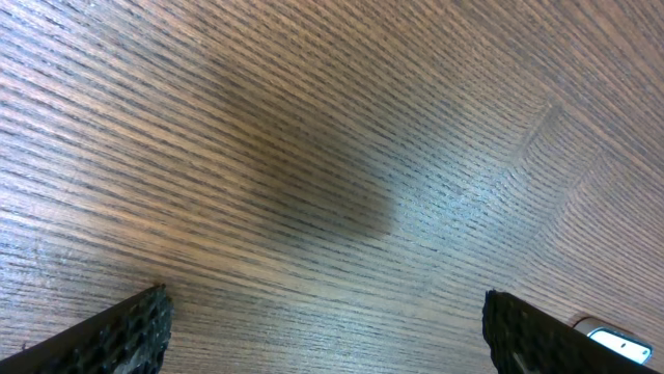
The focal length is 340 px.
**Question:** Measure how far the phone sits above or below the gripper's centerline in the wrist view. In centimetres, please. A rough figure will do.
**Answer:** Down: 8 cm

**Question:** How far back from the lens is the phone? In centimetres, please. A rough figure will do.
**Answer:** 18 cm

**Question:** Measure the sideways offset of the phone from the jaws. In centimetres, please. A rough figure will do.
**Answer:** Right: 15 cm

